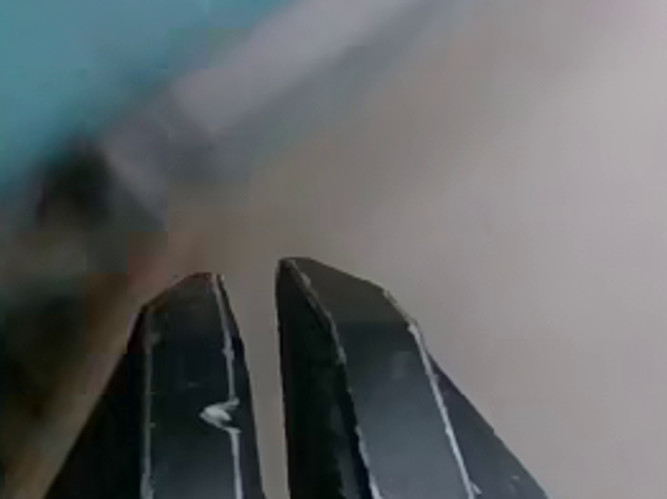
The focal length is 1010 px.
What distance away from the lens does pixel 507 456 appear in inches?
2.91

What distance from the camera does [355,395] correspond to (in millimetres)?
75

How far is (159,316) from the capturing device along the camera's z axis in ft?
0.258

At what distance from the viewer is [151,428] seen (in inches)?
2.74

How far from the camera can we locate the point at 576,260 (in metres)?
0.145

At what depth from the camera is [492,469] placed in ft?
0.236

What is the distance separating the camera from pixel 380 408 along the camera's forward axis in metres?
0.074

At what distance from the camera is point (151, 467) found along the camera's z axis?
0.220 feet
